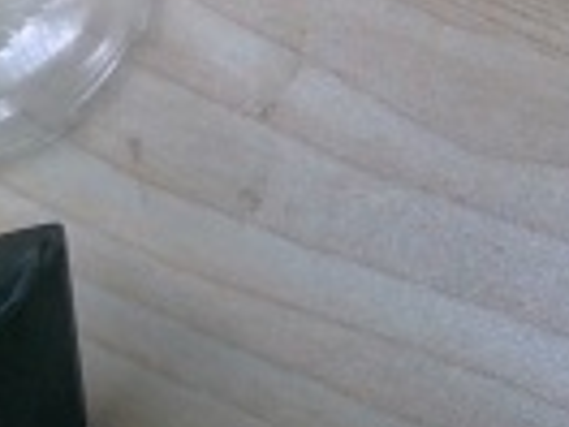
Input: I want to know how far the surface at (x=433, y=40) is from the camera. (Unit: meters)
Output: Its depth is about 0.122 meters.
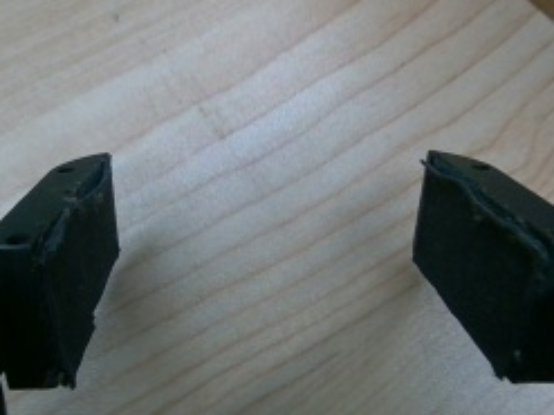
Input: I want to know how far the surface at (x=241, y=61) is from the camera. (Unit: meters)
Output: Its depth is about 0.128 meters.
